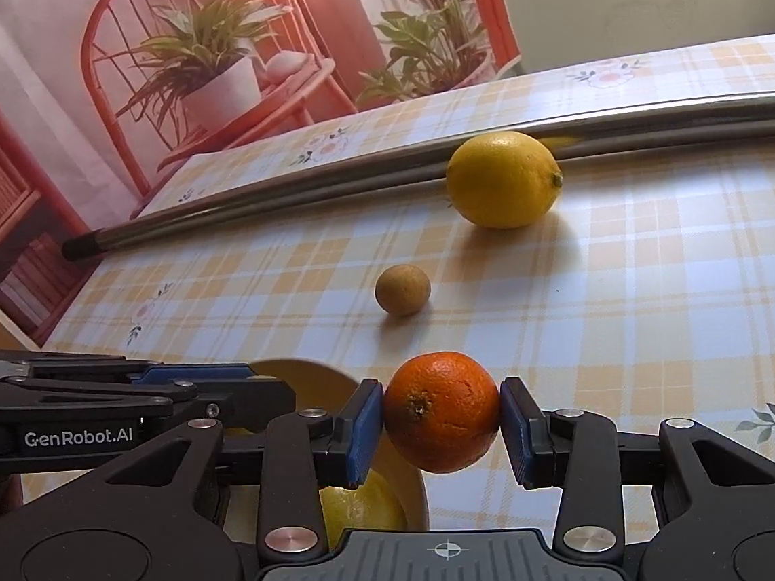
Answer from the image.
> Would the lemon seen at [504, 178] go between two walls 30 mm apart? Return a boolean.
False
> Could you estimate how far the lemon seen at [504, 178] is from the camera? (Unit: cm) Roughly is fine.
25 cm
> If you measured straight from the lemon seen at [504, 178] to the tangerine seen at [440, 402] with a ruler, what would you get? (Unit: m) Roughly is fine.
0.15 m
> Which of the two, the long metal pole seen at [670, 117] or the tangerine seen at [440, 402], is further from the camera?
The long metal pole
